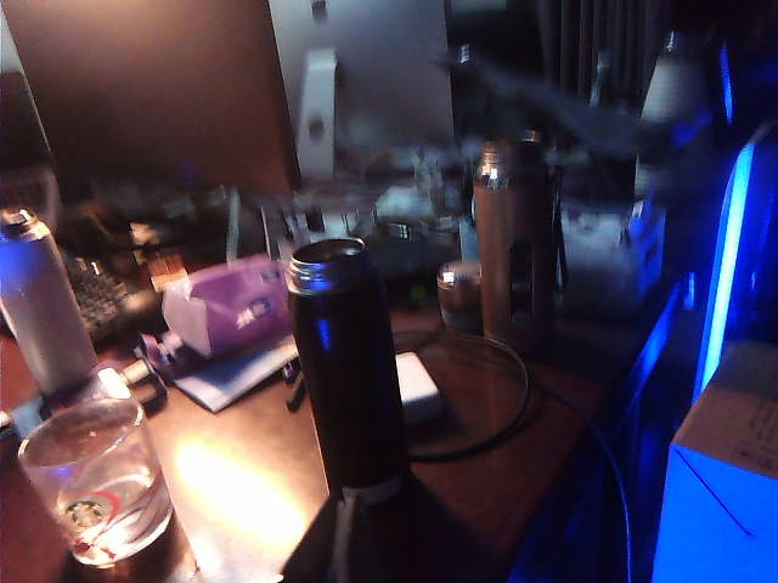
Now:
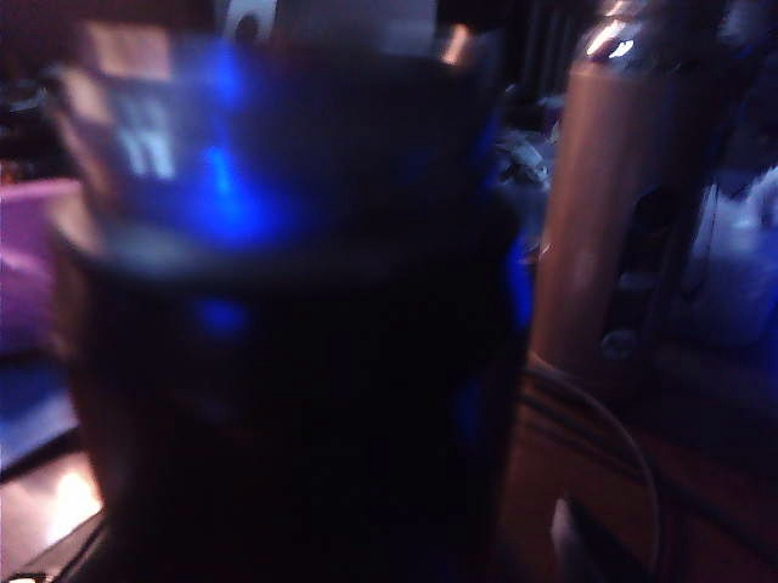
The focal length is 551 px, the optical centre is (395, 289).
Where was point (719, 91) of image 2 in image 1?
[539, 192]
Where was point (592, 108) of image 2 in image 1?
[483, 205]
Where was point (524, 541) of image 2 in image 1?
[462, 411]
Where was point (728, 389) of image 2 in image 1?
[601, 342]
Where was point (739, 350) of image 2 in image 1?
[621, 321]
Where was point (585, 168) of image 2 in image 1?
[486, 232]
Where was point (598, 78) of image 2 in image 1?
[484, 191]
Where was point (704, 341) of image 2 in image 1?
[601, 318]
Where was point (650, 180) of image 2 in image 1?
[515, 237]
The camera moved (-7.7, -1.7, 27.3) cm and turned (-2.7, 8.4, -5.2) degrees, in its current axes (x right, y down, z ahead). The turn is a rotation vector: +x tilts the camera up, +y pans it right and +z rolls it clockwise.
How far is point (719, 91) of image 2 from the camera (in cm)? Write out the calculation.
In image 1: (539, 192)
Lens distortion: small
Without the rotation = (539, 192) rotated by (2.7, -8.4, 5.2) degrees = (465, 178)
Shift in x = 465 - 719 = -254 px
Pixels from centre = 465 - 395 = 70 px
Depth = (focal length × move right - pixels from centre × move ahead) / shift = (551 × (-7.7) - 70 × 27.3) / (-254) = (-4242.7 - 1911) / (-254) = -6153.7 / (-254) = 24.2 cm
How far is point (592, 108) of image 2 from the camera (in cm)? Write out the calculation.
In image 1: (483, 205)
Lens distortion: small
Without the rotation = (483, 205) rotated by (2.7, -8.4, 5.2) degrees = (410, 184)
Shift in x = 410 - 592 = -182 px
Pixels from centre = 410 - 395 = 15 px
Depth = (focal length × move right - pixels from centre × move ahead) / shift = (551 × (-7.7) - 15 × 27.3) / (-182) = (-4242.7 - 409.5) / (-182) = -4652.2 / (-182) = 25.6 cm
